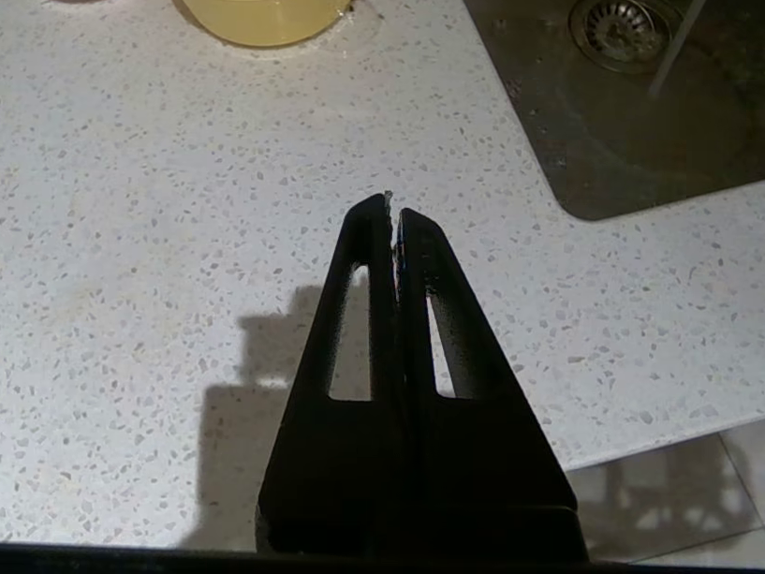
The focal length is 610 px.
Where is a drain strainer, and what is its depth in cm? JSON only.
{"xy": [624, 20], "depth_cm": 65.5}
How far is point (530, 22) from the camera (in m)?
0.661
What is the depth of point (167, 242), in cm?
30.3
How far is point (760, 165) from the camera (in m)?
0.562
